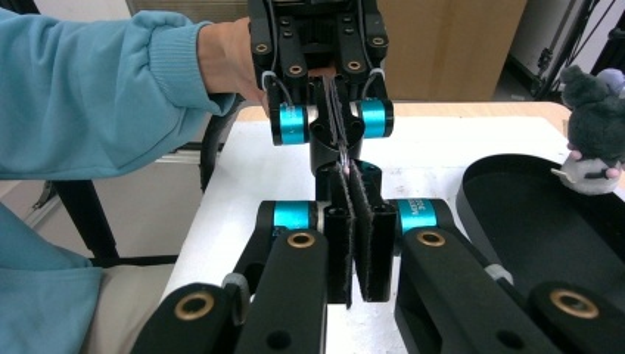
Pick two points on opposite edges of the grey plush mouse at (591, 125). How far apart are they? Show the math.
True size ≈ 11.2 cm
Opposite edges: (586, 194), (595, 77)
Size in the image = √((595 − 586)² + (194 − 77)²) = 117 px
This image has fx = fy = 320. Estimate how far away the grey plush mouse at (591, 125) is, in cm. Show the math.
Depth = focal length × true size ÷ size in the image = 320 × 11.2 ÷ 117 = 30.6 cm
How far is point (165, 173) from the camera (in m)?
1.49
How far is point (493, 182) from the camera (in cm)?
38.8
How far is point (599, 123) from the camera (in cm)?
28.5
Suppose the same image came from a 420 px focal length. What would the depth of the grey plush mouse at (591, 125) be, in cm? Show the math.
Depth = focal length × true size ÷ size in the image = 420 × 11.2 ÷ 117 = 40.2 cm
